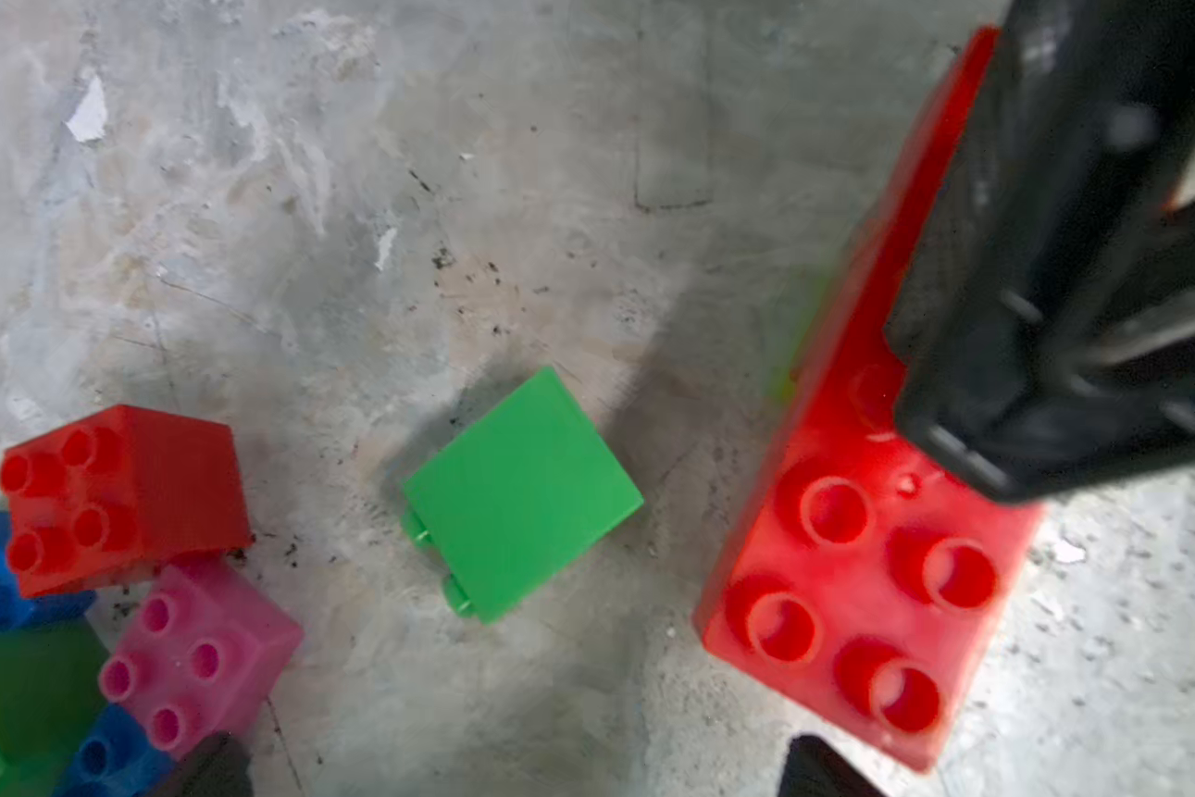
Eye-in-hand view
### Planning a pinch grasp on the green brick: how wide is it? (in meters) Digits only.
0.039

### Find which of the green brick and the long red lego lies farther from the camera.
green brick

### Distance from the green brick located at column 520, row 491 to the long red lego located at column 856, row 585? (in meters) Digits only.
0.058

